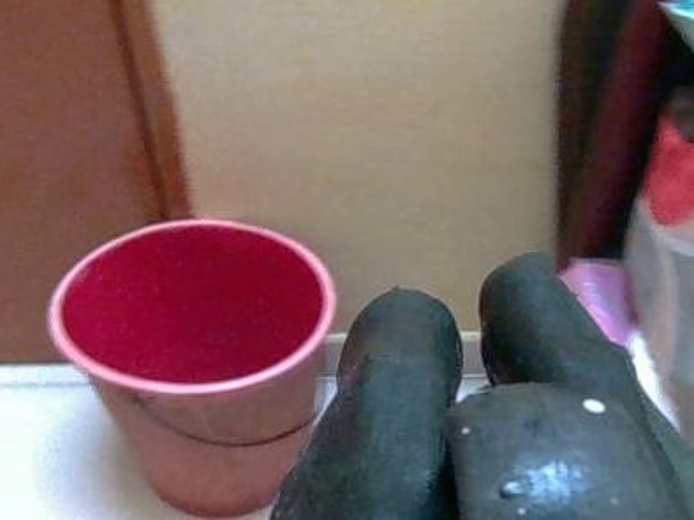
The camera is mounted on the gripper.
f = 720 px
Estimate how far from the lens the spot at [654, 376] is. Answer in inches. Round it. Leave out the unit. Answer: 23
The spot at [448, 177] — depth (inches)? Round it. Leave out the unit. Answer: 33
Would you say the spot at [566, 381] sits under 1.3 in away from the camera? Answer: no
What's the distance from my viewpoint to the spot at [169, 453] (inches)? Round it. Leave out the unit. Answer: 32
